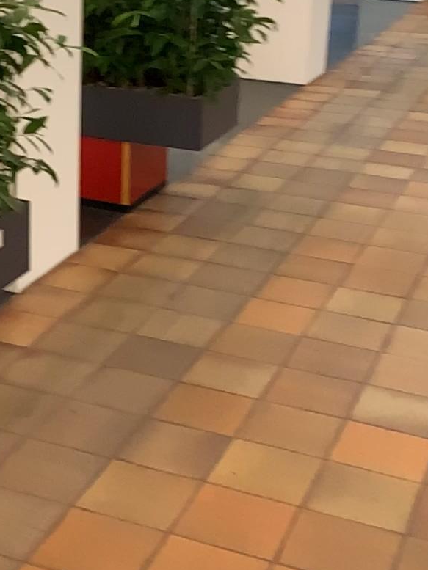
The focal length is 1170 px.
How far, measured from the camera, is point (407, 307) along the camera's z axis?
4148mm

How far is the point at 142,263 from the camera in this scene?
14.3 ft

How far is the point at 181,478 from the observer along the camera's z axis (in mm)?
3020

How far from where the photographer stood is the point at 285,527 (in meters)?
2.85

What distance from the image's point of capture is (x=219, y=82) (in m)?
4.81

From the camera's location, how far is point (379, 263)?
14.8 feet

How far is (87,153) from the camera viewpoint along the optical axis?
4.61 metres

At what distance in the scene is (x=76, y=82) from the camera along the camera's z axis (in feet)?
14.1

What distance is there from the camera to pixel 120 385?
11.4 ft
